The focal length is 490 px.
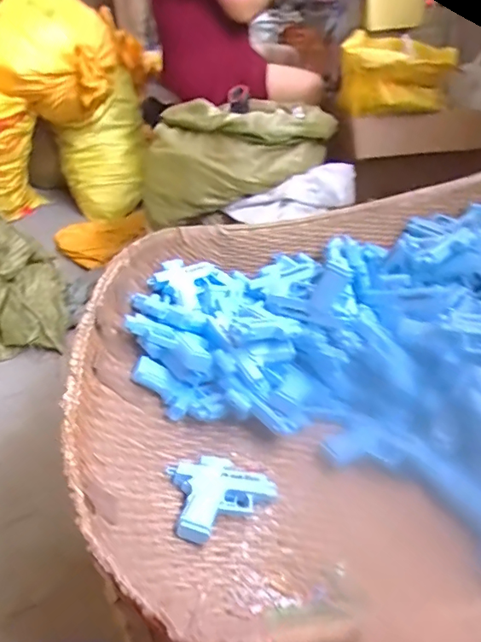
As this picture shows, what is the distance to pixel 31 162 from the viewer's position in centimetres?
216.2

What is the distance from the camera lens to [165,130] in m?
1.493

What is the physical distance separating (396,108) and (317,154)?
0.286 meters

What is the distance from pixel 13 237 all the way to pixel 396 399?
1334 millimetres

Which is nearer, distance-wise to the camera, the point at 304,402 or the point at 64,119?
the point at 304,402

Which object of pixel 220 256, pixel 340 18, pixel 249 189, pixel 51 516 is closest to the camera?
pixel 220 256

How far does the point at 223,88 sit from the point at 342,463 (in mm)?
1489

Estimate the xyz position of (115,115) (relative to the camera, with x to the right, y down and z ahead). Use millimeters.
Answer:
(-534, -877, 2077)

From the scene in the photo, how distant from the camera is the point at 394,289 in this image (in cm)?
84.8

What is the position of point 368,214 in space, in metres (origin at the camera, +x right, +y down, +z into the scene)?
(0.278, -0.230, 1.054)

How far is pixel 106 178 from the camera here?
2180 millimetres

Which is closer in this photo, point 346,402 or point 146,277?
point 346,402

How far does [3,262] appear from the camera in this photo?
154.5 cm

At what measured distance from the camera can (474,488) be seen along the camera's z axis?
0.661 m

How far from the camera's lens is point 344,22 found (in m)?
1.652

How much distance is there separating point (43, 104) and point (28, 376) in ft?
3.561

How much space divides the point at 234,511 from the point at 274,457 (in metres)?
0.134

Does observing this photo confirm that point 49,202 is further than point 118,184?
Yes

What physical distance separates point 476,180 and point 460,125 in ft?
2.257

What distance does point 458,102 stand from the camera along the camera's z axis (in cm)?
162.8

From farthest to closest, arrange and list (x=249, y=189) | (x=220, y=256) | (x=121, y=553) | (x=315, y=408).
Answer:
(x=249, y=189)
(x=220, y=256)
(x=315, y=408)
(x=121, y=553)

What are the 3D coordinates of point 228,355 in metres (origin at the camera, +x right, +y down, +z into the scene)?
(-0.019, 0.056, 0.793)

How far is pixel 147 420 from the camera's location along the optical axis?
75.4 cm
